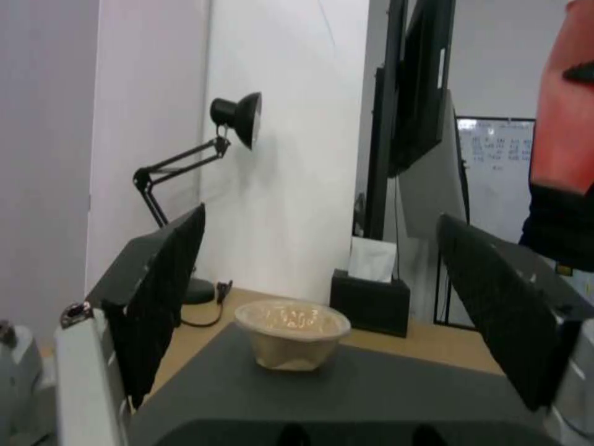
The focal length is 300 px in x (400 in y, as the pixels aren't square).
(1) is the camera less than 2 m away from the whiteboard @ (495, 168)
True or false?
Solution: False
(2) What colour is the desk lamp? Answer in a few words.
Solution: It is black.
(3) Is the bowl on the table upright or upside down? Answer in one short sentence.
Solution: The bowl is upright.
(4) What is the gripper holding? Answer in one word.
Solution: Nothing
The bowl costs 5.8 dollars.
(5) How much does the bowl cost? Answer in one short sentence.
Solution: The bowl costs 5.8 dollars.
